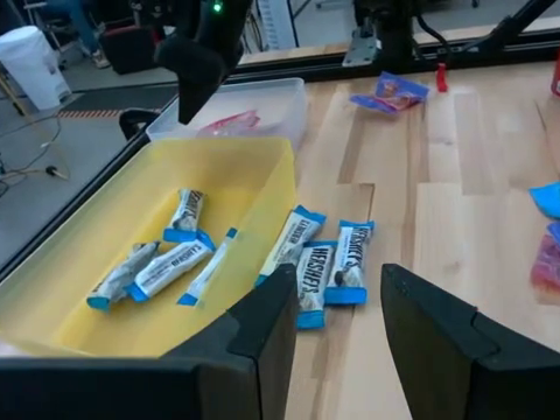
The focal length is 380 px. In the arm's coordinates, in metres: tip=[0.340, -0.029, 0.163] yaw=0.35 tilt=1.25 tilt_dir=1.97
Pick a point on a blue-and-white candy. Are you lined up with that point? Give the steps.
Blue-and-white candy: pixel (167, 263)
Where the gripper would land if lowered straight down: below the picture
Error right in the picture ≈ -0.167 m
Error up in the picture ≈ 0.176 m
Picture right, in the arm's axes = (cos(yaw), sin(yaw)) = (cos(0.35), sin(0.35)) = (0.939, 0.343)
Picture up, in the arm's axes = (-sin(yaw), cos(yaw)) = (-0.343, 0.939)
Move = error right · picture right + error up · picture up = -0.167 · (0.939, 0.343) + 0.176 · (-0.343, 0.939) = (-0.217, 0.108) m
New position = tip + move = (0.340, -0.029) + (-0.217, 0.108) = (0.123, 0.079) m
Length of the move = √((-0.217)² + 0.108²) = 0.242 m
Lined up (within 0.02 m)? 0.242 ≥ 0.02, so no
